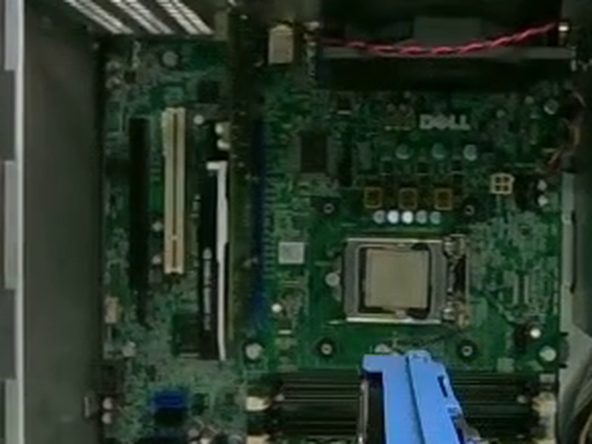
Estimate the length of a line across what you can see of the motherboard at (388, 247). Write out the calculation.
Real size ≈ 24.4 cm
Edges: (105, 246), (563, 249)
Apparent size = √((563 - 105)² + (249 - 246)²) = 458 px
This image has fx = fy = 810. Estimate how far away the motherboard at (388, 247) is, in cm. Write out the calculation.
Depth = focal length · real size / apparent size = 810 · 24.4 / 458 = 43.2 cm
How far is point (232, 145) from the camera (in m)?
0.36
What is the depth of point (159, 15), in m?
0.37
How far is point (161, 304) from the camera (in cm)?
42.8
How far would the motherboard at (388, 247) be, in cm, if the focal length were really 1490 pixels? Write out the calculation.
Depth = focal length · real size / apparent size = 1490 · 24.4 / 458 = 79.4 cm
